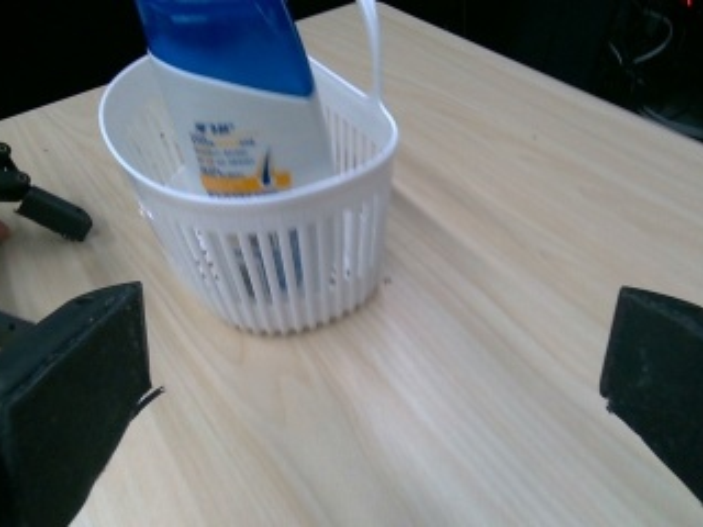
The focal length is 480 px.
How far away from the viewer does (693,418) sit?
0.241 feet

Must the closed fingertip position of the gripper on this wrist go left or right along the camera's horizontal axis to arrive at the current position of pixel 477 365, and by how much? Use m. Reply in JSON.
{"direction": "right", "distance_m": 0.061}

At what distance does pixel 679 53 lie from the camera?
1438 mm

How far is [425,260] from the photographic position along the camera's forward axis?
0.963 feet

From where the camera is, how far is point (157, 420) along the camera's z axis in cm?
22.7

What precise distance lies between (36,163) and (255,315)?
0.26m

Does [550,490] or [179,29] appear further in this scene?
[550,490]

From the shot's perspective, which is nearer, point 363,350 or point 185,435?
point 185,435

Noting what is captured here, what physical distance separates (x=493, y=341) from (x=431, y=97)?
24.7cm

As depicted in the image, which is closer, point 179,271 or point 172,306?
point 179,271

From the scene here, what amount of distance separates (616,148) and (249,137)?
0.30 m

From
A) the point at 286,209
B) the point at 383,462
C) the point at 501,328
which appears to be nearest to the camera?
the point at 286,209

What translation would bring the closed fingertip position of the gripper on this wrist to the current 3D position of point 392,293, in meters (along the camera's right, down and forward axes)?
(0.020, 0.011, 0.165)

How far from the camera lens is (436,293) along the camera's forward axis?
10.92 inches

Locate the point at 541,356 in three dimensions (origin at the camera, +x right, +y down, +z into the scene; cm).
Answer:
(9.7, 4.8, 24.9)

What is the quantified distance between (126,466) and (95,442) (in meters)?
0.17

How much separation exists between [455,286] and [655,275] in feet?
0.38

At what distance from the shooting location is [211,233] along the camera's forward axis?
0.650ft

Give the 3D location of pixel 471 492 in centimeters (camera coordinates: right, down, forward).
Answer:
(5.1, 9.8, 20.5)

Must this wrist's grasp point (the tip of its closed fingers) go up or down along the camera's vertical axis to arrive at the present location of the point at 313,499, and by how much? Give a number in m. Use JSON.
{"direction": "down", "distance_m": 0.095}

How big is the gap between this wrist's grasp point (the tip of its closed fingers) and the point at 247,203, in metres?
0.09

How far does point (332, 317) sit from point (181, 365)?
8.4 centimetres

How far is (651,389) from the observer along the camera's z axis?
0.265 feet

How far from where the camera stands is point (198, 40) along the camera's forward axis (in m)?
0.16

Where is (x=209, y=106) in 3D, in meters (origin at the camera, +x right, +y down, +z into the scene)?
(-0.052, -0.058, 0.173)

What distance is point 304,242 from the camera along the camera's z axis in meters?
0.21

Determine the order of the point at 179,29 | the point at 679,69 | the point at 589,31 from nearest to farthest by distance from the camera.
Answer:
the point at 179,29 < the point at 589,31 < the point at 679,69
